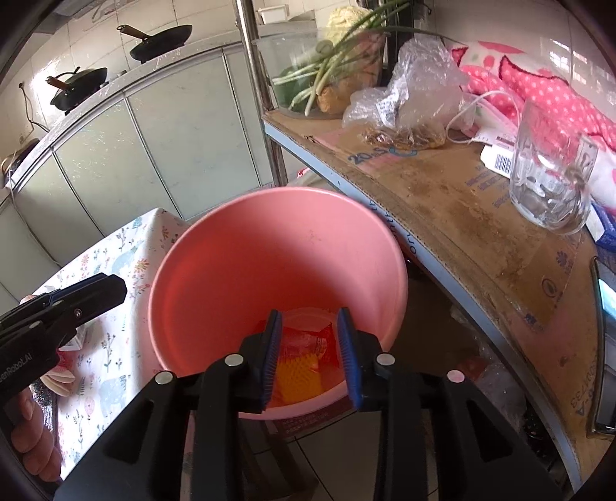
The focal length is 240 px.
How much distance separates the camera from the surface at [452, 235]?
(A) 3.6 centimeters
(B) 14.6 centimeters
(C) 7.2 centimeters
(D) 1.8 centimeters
B
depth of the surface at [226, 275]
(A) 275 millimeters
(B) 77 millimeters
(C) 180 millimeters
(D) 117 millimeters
A
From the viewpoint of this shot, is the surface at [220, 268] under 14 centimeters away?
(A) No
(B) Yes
A
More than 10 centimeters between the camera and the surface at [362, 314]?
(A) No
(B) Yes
B
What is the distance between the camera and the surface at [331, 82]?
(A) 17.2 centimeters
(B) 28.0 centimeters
B
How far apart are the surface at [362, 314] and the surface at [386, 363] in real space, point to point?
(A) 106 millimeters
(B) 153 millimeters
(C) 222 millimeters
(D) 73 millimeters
C
